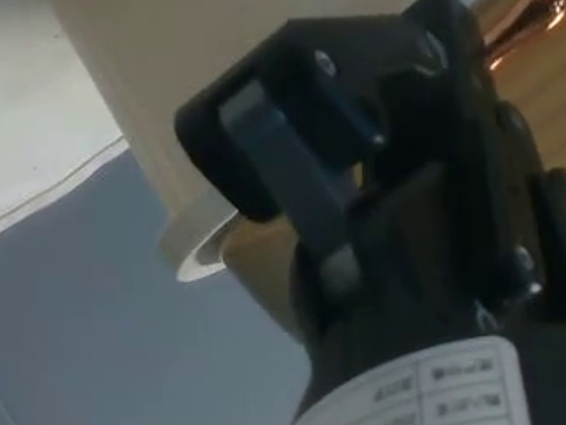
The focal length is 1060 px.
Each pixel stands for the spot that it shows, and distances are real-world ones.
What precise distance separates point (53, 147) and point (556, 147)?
0.379 m

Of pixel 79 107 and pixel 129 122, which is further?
pixel 79 107

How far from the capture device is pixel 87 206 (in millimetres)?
1349

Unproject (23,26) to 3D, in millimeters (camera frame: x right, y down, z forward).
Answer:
(-113, -81, 461)

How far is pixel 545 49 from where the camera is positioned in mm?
292

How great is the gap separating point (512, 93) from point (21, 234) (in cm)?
112.7

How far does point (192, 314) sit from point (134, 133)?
960 mm

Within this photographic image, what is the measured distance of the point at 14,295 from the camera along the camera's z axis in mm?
1347

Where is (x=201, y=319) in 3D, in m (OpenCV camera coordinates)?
(-0.102, 0.134, 1.324)

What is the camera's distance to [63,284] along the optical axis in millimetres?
1343

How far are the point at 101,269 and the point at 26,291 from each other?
0.099m

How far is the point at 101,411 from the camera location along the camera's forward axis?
1.324 m

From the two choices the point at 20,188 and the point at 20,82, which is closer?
the point at 20,82

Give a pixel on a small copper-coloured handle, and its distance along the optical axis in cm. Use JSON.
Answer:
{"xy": [523, 20], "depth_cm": 28.3}

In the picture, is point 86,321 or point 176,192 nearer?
point 176,192

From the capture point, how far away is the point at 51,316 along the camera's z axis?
52.78 inches

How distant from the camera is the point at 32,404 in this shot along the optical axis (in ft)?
4.367

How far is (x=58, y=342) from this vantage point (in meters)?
1.337
